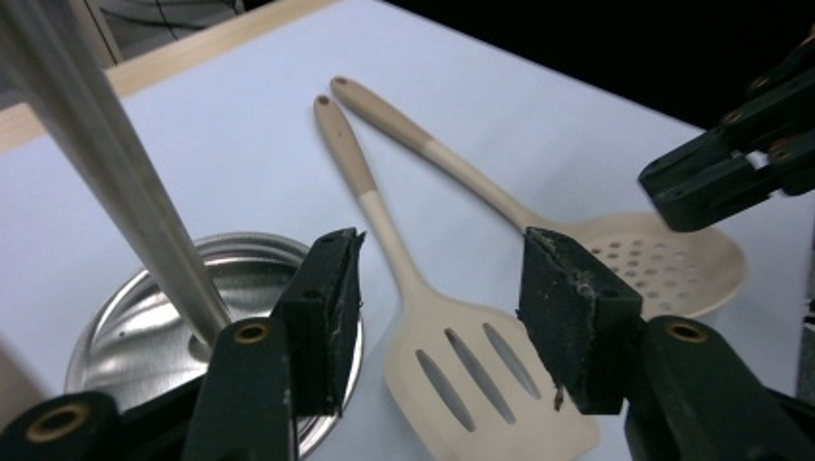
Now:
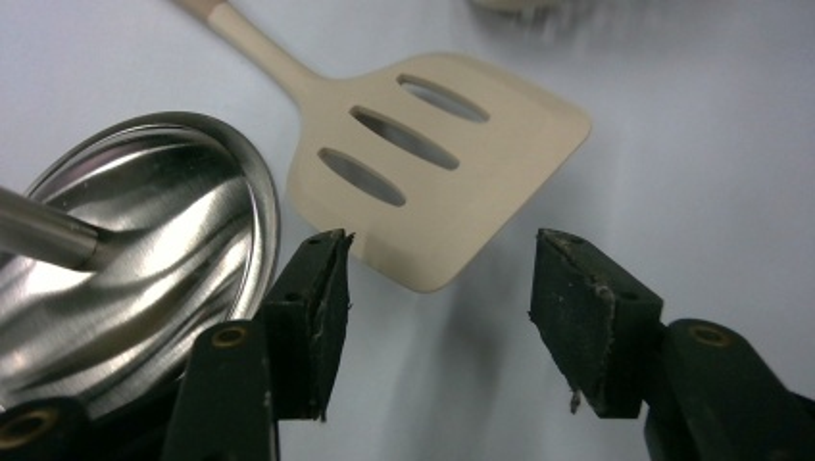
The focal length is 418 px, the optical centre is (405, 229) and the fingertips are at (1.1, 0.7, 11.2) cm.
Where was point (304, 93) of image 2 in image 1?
[412, 293]
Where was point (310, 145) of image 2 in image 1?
[407, 340]
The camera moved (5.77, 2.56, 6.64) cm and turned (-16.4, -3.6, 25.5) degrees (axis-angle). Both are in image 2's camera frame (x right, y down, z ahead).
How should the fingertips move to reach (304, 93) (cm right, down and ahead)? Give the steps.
In image 1: (412, 293)
Lens distortion: small
Without the rotation = (412, 293) rotated by (16.4, 3.6, -25.5) degrees = (438, 161)
Parallax in x = 438 - 304 = 134 px
Pixels from centre = 438 - 405 = 33 px
Depth = (focal length × move right - pixels from centre × move ahead) / parallax = (418 × 5.77 - 33 × 6.64) / 134 = (2411.86 - 219.12) / 134 = 2192.74 / 134 = 16.4 cm
Right of the camera = (x - centre x) × depth / focal length = (304 - 405) × 16.4 / 418 = -4.0 cm
Down from the camera = (y - centre y) × depth / focal length = (93 - 229) × 16.4 / 418 = -5.3 cm
Offset = (right, down, depth) - fingertips = (-4.0, -5.3, 16.4) - (1.1, 0.7, 11.2) = (-5.1, -6.0, 5.2) cm
If I closed now, would that point be between the fingertips? no
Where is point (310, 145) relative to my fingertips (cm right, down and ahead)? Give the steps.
In image 1: (407, 340)
Lens distortion: small
Without the rotation = (407, 340) rotated by (16.4, 3.6, -25.5) degrees = (453, 205)
Parallax in x = 453 - 310 = 143 px
Pixels from centre = 453 - 405 = 48 px
Depth = (focal length × move right - pixels from centre × move ahead) / parallax = (418 × 5.77 - 48 × 6.64) / 143 = (2411.86 - 318.72) / 143 = 2093.14 / 143 = 14.6 cm
Right of the camera = (x - centre x) × depth / focal length = (310 - 405) × 14.6 / 418 = -3.3 cm
Down from the camera = (y - centre y) × depth / focal length = (145 - 229) × 14.6 / 418 = -2.9 cm
Offset = (right, down, depth) - fingertips = (-3.3, -2.9, 14.6) - (1.1, 0.7, 11.2) = (-4.4, -3.6, 3.4) cm
If I closed now, would that point be between the fingertips? no
